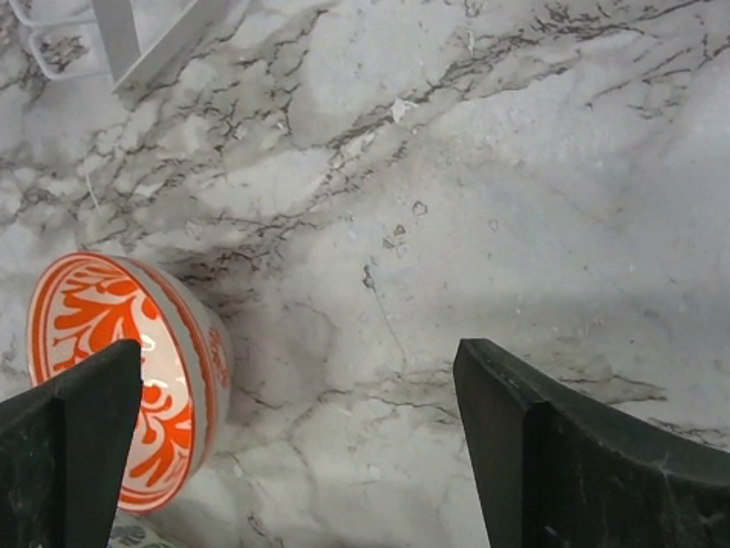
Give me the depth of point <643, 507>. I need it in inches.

2.7 in, roughly.

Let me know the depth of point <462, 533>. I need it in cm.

Roughly 24.0 cm.

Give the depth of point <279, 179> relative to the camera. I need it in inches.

Depth: 10.1 in.

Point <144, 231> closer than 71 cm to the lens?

Yes

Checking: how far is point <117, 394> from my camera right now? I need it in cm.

12.7 cm, roughly.

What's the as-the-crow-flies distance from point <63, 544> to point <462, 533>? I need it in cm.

Around 17.6 cm, point to point.

